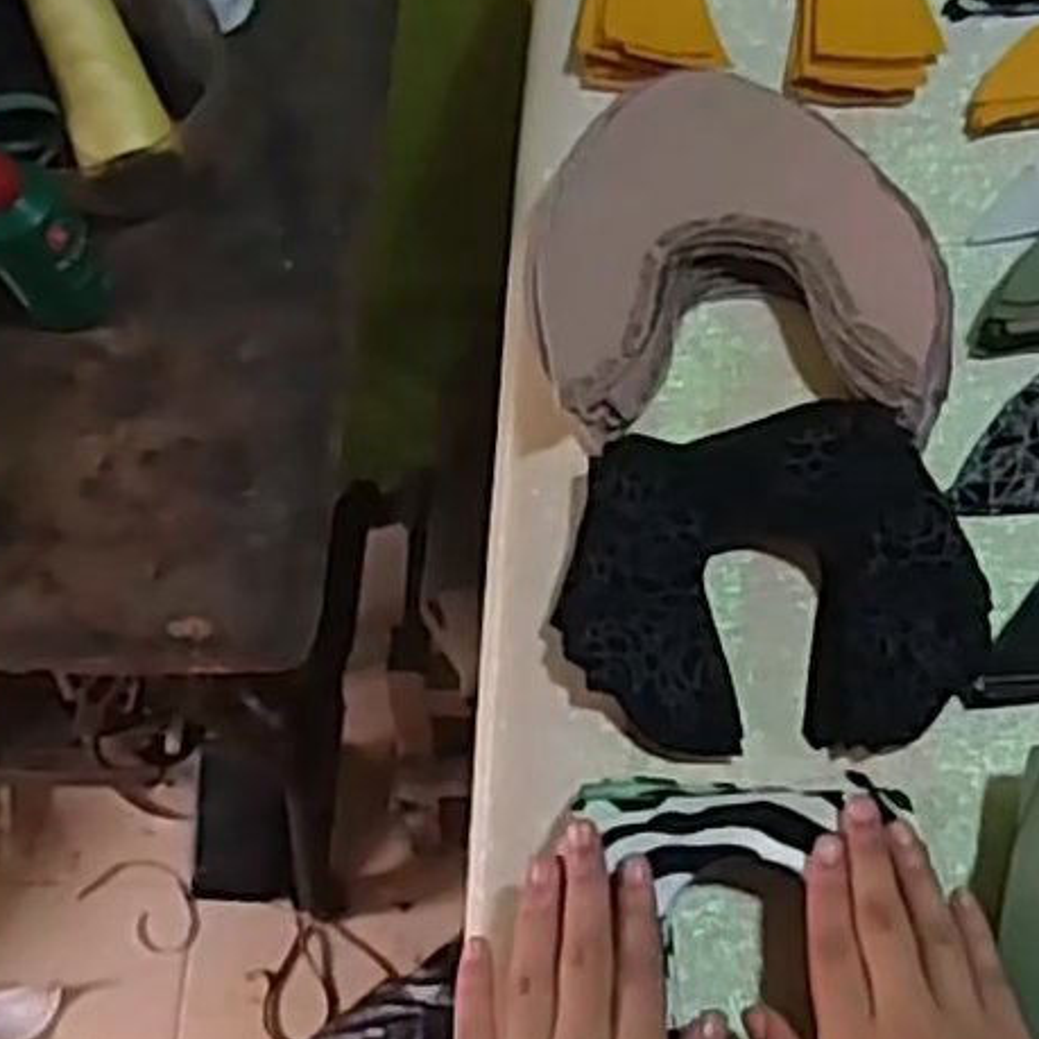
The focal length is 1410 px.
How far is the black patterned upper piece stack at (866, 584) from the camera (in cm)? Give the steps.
Opposite edges: (557, 590), (990, 590)
Actual size ≈ 17.5 cm
Apparent size = 990 - 557 = 433 px
Depth = focal length × actual size / apparent size = 1410 × 17.5 / 433 = 57.0 cm
